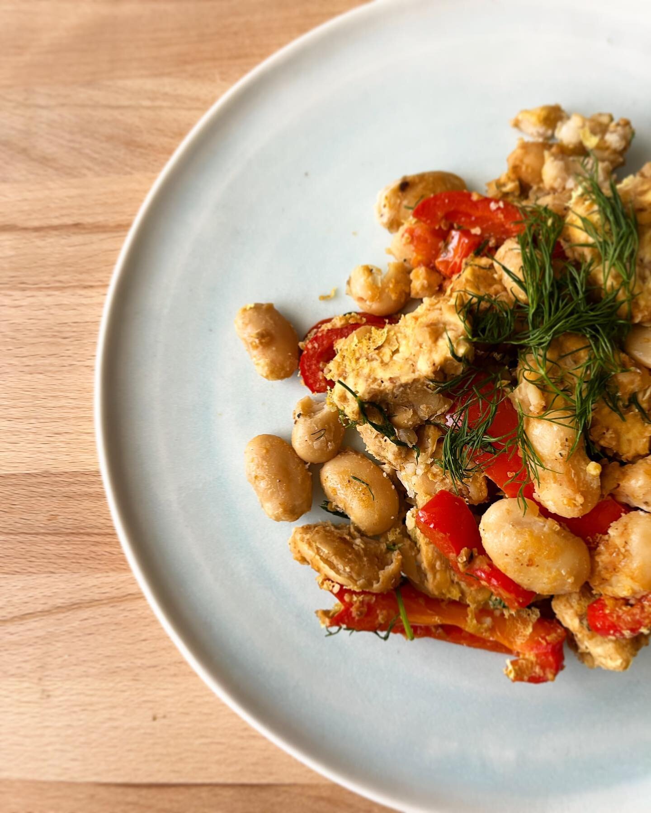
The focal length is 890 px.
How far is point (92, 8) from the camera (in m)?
0.335
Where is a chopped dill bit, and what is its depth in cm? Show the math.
Pixel: (375, 424)
Edges: (337, 381), (417, 457)
Apparent size = √((417 - 337)² + (457 - 381)²) = 110 px
Actual size ≈ 3.4 cm
Distance = focal length × actual size / apparent size = 890 × 3.4 / 110 = 27.5 cm
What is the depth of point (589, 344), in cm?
25.6
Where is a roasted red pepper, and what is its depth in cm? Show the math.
Pixel: (457, 628)
Edges: (332, 593), (561, 653)
Apparent size = √((561 - 332)² + (653 - 593)²) = 237 px
Actual size ≈ 7.4 cm
Distance = focal length × actual size / apparent size = 890 × 7.4 / 237 = 27.8 cm
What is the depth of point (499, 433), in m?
0.266
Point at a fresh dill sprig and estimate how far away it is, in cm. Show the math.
Pixel: (561, 315)
Edges: (455, 479), (610, 181)
Apparent size = √((610 - 455)² + (479 - 181)²) = 336 px
Actual size ≈ 9.6 cm
Distance = focal length × actual size / apparent size = 890 × 9.6 / 336 = 25.4 cm
